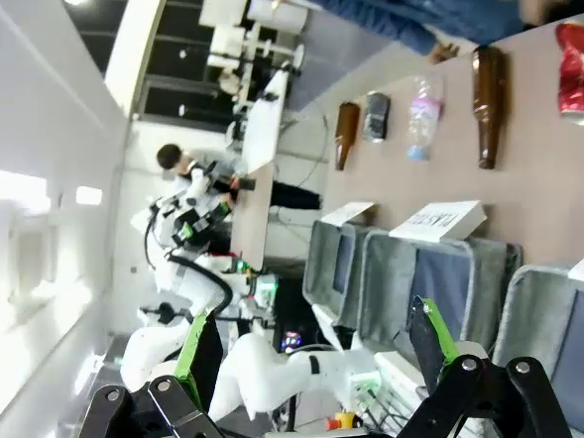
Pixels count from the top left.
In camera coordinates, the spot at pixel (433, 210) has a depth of 55cm.
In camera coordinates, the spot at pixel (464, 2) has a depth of 49cm.
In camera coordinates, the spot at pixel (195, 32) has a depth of 488cm.
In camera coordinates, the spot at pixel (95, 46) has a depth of 442cm.
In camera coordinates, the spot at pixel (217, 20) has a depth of 446cm.
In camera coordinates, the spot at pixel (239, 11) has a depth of 447cm.
